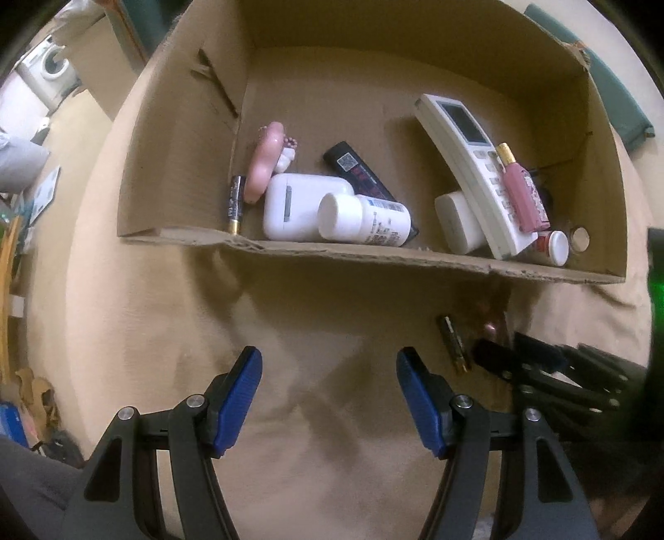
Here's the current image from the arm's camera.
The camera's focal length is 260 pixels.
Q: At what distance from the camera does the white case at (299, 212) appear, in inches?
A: Somewhere near 5.5in.
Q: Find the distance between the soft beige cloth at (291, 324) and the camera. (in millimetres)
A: It's about 145mm away.
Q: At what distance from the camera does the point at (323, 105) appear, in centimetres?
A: It's 15.3cm away.
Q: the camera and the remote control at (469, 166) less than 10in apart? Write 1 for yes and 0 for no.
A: 1
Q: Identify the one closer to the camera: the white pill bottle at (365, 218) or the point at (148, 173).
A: The point at (148, 173) is closest.
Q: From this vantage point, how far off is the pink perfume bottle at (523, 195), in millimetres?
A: Approximately 113mm.
